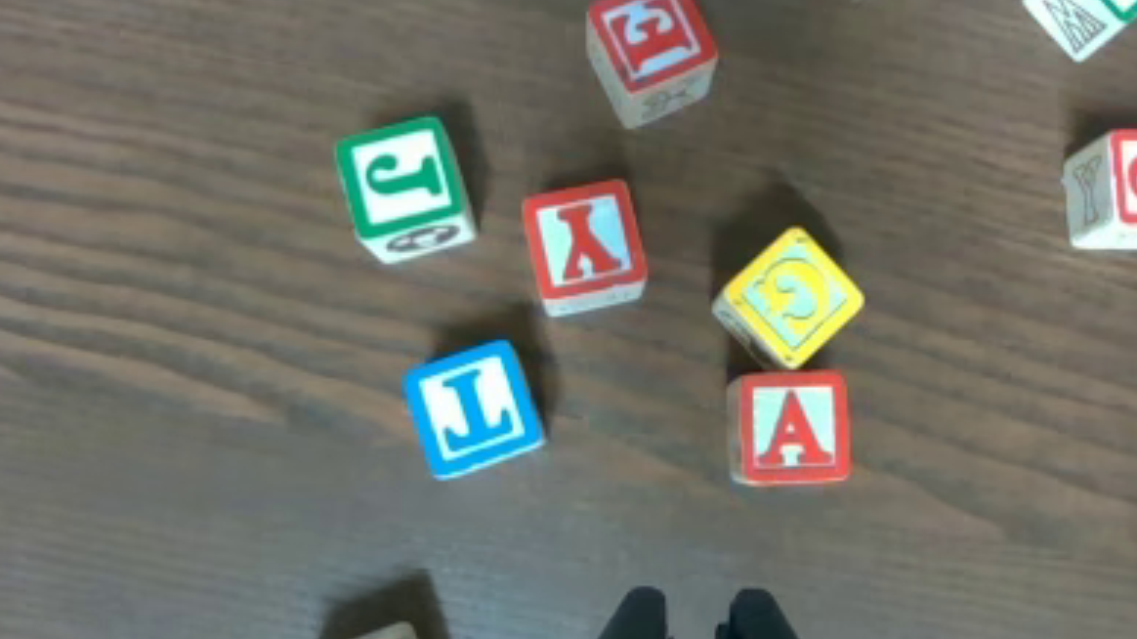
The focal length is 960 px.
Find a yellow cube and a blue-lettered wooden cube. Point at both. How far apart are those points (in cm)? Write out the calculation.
Yellow cube: pixel (789, 300), depth ≈ 26.8 cm
Blue-lettered wooden cube: pixel (470, 397), depth ≈ 25.5 cm
Difference in the image plane ≈ 9.0 cm
Depth difference = 26.8 - 25.5 = 1.3 cm
Distance = sqrt(difference in the image plane^2 + depth difference^2) = sqrt(9.0^2 + 1.3^2) = 9.1 cm
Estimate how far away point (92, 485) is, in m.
0.27
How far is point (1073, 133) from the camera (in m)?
0.32
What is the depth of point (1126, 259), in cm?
31.2
